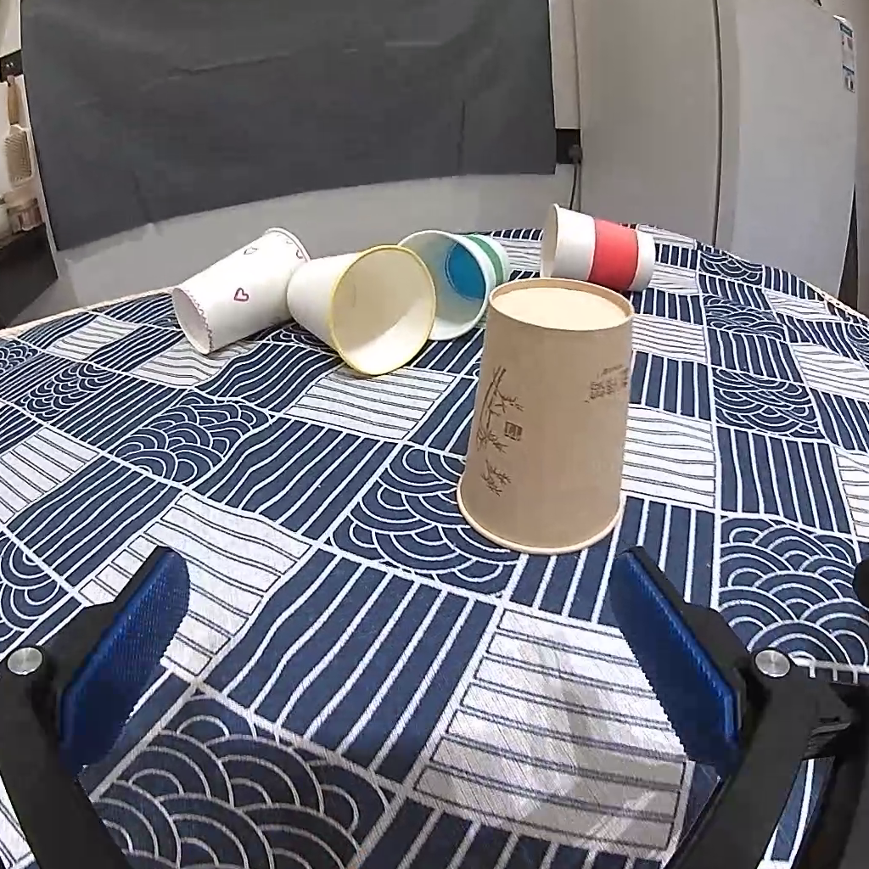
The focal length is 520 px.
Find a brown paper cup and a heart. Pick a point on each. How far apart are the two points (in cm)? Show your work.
Brown paper cup: pixel (547, 413), depth ~ 16.3 cm
Heart: pixel (238, 296), depth ~ 33.9 cm
Difference across the image ~ 17.4 cm
Depth difference = 33.9 - 16.3 = 17.6 cm
Distance = sqrt(difference across the image**2 + depth difference**2) = sqrt(17.4**2 + 17.6**2) = 24.7 cm
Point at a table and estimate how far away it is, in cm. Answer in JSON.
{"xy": [569, 710], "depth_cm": 12.9}
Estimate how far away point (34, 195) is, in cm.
85.7
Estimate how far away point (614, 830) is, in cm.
9.3
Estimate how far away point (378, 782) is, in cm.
11.5
